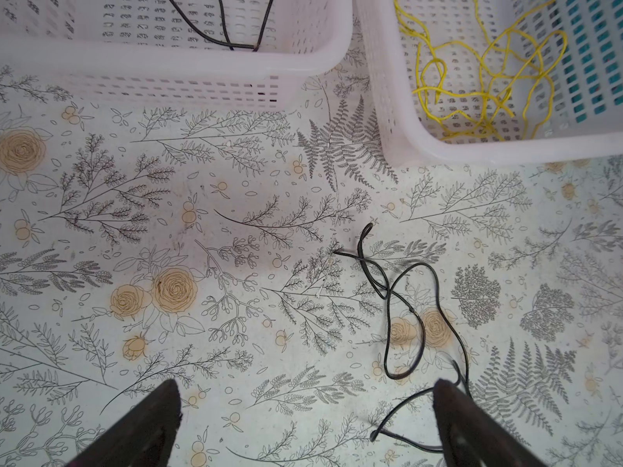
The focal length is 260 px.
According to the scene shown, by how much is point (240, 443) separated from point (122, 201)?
23.3 centimetres

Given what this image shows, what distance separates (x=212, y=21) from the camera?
0.281 meters

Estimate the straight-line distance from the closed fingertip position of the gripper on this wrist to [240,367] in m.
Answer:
0.169

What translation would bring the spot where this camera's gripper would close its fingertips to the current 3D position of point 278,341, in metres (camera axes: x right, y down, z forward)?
(-0.029, 0.042, 0.153)

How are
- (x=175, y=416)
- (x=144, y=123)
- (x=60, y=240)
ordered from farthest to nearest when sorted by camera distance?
(x=144, y=123)
(x=60, y=240)
(x=175, y=416)

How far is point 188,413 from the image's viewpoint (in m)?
0.223

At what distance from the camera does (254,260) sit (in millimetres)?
254

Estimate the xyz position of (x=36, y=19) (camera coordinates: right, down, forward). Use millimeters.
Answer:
(-221, -161, 215)

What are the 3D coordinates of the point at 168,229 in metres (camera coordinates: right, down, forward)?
(-0.136, -0.003, 0.246)

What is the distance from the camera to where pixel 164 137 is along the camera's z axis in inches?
10.25

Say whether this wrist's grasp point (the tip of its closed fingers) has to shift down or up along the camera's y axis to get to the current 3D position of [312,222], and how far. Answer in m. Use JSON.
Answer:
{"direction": "up", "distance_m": 0.065}

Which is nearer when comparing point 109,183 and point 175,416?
point 175,416

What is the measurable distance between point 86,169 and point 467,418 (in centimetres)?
32.4

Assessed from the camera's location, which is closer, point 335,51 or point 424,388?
point 335,51

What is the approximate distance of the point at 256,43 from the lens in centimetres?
28.4

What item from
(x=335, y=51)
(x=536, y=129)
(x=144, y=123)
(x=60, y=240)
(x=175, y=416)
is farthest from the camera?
(x=536, y=129)

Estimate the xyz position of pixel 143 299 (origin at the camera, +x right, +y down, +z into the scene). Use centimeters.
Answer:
(-15.2, 5.6, 23.3)

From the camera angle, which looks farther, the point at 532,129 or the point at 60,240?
the point at 532,129

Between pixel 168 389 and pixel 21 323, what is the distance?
0.781 feet

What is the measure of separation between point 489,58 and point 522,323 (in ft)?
0.976

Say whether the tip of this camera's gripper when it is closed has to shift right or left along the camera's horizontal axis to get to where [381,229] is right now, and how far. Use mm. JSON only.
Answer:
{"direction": "right", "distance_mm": 76}

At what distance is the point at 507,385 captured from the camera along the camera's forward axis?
27.2 cm

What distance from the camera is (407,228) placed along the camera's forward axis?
284 mm

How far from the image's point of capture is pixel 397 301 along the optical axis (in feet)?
0.882

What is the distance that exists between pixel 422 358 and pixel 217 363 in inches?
7.92

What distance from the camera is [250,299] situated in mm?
247

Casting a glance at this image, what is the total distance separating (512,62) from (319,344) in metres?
0.387
